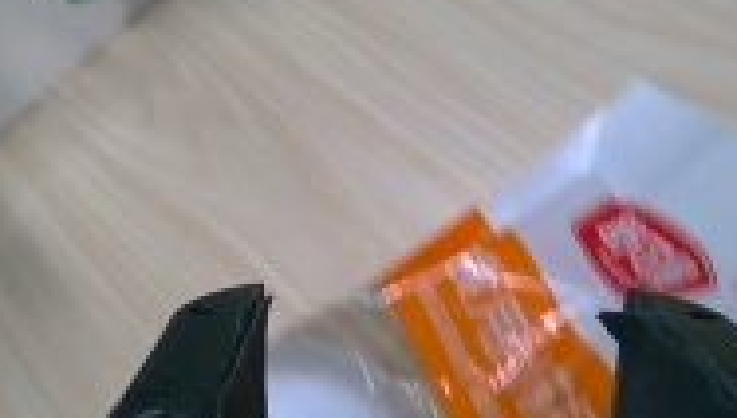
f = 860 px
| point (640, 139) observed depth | 23 cm. |
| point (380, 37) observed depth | 32 cm. |
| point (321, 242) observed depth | 27 cm. |
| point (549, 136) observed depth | 27 cm. |
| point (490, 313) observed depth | 21 cm. |
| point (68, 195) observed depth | 32 cm. |
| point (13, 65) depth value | 33 cm. |
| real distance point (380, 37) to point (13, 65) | 14 cm. |
